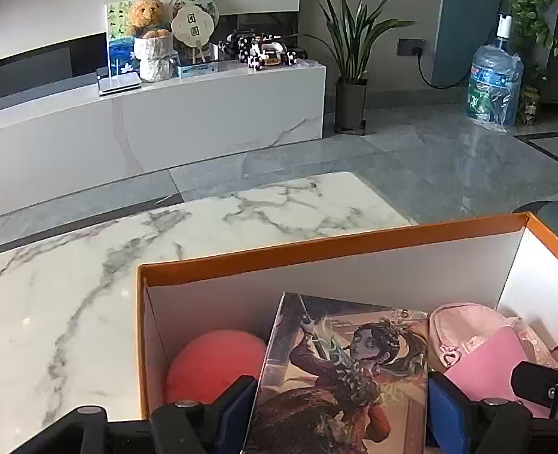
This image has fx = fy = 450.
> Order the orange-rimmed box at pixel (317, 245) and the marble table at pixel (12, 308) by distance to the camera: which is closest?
The orange-rimmed box.
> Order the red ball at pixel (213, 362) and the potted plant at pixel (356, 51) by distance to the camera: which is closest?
The red ball.
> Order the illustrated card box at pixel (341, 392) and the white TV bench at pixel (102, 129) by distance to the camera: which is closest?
The illustrated card box.
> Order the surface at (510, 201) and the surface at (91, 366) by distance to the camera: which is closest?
The surface at (91, 366).
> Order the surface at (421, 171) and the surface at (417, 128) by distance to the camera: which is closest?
The surface at (421, 171).
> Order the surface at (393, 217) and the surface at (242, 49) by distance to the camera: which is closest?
The surface at (393, 217).
